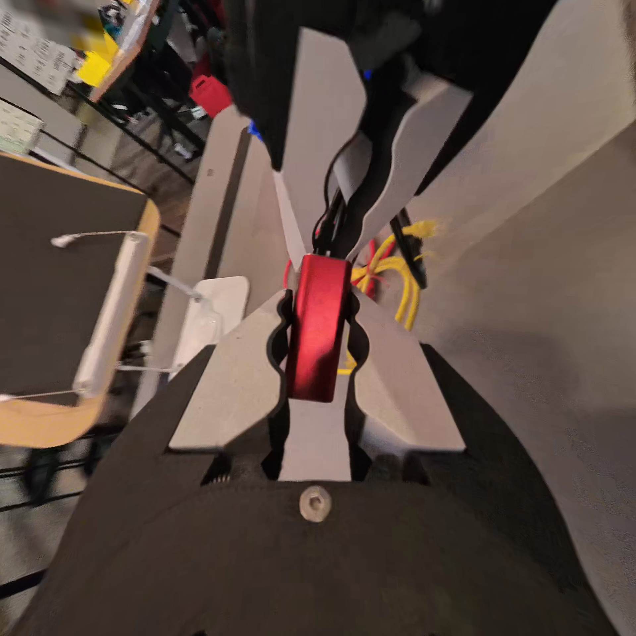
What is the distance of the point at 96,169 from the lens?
408.2cm

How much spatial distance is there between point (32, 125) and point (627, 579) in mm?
1919

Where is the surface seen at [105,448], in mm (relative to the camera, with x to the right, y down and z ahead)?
(-1402, 862, 1761)

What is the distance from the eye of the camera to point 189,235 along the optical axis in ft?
2.105

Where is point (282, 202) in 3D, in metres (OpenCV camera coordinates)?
(-0.015, -0.050, 0.115)

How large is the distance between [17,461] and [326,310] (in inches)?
179.45

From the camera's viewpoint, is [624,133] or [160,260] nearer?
[624,133]

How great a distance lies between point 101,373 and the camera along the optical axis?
319 mm

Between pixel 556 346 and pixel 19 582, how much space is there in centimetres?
207.3

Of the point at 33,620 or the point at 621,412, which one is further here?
the point at 621,412

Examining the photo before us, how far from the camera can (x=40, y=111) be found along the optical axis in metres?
4.731

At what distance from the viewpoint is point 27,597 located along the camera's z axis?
201.0cm

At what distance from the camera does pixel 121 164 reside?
12.239 ft

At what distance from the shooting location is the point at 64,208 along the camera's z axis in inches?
13.61

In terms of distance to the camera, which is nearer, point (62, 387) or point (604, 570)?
point (604, 570)

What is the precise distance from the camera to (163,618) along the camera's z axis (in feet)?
0.123

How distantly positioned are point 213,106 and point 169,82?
33.7 centimetres

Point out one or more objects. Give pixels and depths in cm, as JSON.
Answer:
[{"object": "red metal switch", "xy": [316, 330], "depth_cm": 11.5}, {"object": "wood-edged dark board", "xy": [51, 275], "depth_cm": 32.9}]
